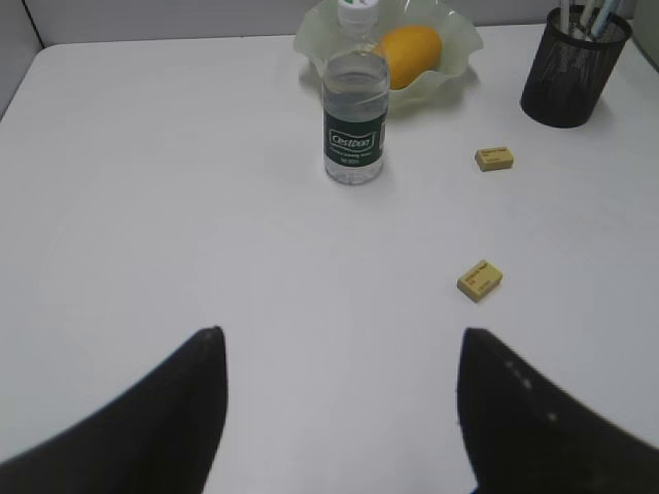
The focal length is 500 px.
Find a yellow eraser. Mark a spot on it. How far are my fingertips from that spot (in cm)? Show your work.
Where the fingertips would meet: pixel (341, 366), depth: about 12.0 cm
Yellow eraser: pixel (484, 277), depth: about 39.5 cm
Forward = object depth - fingertip depth = 39.5 - 12.0 = 27.5 cm
Right of the fingertips: about 11.6 cm
Down from the fingertips: about 0.4 cm
Total distance = sqrt(forward^2 + right^2 + down^2) = sqrt(27.5^2 + 11.6^2 + 0.4^2) = 29.8 cm
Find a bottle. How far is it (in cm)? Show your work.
Pixel: (355, 74)
Opposite edges: (323, 90), (387, 93)
Apparent size = sqrt((387 - 323)^2 + (93 - 90)^2) = 64 px
Actual size: about 5.3 cm
Depth = focal length * actual size / apparent size = 500 * 5.3 / 64 = 41.4 cm
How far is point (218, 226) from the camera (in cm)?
44.9
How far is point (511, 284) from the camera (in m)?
0.406
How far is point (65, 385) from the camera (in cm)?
34.7
